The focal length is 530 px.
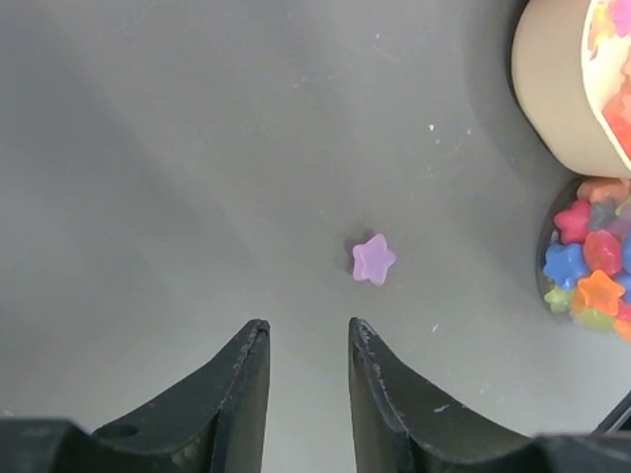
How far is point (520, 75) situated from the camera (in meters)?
0.23

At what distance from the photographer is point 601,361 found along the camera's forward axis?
1.034 ft

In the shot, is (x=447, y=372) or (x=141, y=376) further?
(x=447, y=372)

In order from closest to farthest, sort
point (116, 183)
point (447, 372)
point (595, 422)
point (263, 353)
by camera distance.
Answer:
1. point (263, 353)
2. point (116, 183)
3. point (447, 372)
4. point (595, 422)

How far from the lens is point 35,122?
16.6 cm

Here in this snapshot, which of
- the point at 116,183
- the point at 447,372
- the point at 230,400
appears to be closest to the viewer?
the point at 230,400

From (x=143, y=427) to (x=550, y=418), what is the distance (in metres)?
0.29

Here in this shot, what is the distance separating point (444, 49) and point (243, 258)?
0.406ft

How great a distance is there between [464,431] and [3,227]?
15.5 centimetres

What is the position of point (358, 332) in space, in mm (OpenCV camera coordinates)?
(11, 24, 129)

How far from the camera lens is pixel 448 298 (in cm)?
25.3

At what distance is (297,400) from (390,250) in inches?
3.01

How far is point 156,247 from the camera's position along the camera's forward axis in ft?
0.62

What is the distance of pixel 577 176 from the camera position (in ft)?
0.92

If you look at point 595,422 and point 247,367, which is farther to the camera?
point 595,422

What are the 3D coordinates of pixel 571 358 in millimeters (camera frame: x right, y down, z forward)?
(147, 70, 303)

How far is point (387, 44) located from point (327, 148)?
0.05 metres

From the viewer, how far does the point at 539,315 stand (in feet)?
0.93

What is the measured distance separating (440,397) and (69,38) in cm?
15.4

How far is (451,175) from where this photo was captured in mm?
243

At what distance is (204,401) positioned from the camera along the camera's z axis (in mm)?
87

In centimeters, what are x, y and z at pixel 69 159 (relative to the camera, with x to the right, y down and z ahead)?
(-8.0, -2.5, 17.2)

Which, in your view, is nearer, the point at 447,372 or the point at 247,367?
the point at 247,367
